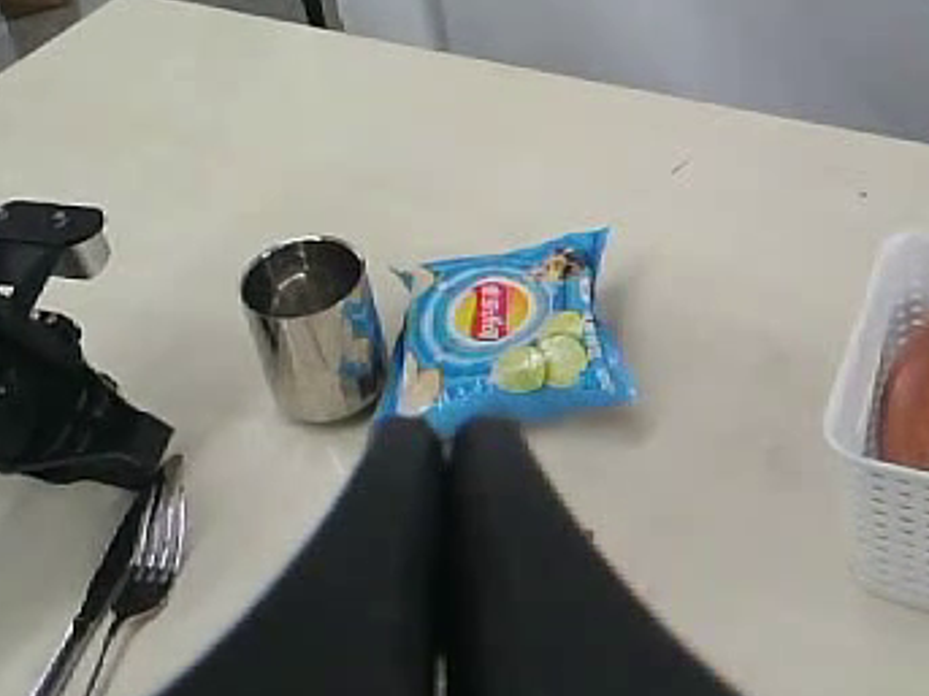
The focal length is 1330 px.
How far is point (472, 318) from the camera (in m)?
0.695
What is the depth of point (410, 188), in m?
0.869
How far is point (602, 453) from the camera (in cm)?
65.6
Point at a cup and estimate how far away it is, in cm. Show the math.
Pixel: (307, 285)
Edges: (292, 242), (339, 418)
Size in the image = sqrt((339 - 292)**2 + (418 - 242)**2) = 182 px
True size ~ 9.6 cm
Distance from the camera = focal length * true size / size in the image = 1330 * 9.6 / 182 = 70.2 cm
